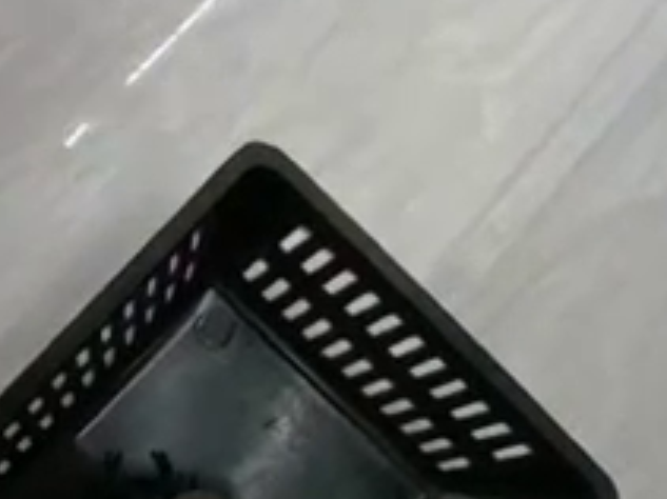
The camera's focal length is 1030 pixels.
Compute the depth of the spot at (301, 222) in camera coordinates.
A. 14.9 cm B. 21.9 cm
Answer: B. 21.9 cm
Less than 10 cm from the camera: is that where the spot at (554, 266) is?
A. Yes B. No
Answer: B. No
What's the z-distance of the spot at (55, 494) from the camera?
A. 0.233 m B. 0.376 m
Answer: A. 0.233 m
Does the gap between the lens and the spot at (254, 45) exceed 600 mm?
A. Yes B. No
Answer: B. No
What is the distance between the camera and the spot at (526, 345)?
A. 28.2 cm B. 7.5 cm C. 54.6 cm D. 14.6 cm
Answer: A. 28.2 cm
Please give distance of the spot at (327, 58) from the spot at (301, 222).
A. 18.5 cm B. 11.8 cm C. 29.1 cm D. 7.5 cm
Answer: D. 7.5 cm
